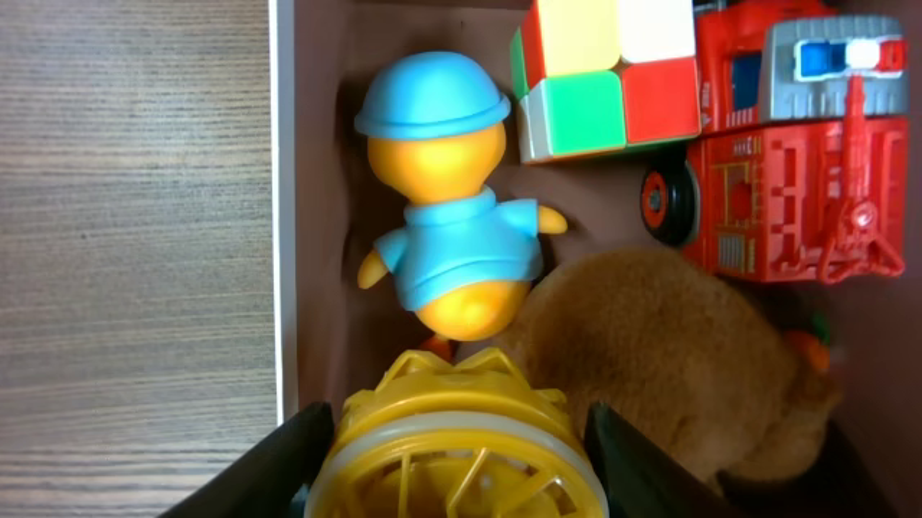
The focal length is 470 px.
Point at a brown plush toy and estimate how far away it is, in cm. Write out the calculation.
Position in the image: (636, 335)
Edge pixels: (549, 276), (802, 471)
Span in pixels = sqrt((802 - 549)^2 + (471 - 276)^2) = 319 px
Actual span ≈ 10.4 cm
Distance = focal length * actual span / span in pixels = 470 * 10.4 / 319 = 15.3 cm
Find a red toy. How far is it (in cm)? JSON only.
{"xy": [775, 203], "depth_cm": 13.6}
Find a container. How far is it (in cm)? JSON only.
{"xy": [347, 330], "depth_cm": 20.2}
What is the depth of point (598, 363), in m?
0.140
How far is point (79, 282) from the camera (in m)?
0.197
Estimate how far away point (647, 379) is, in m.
0.139
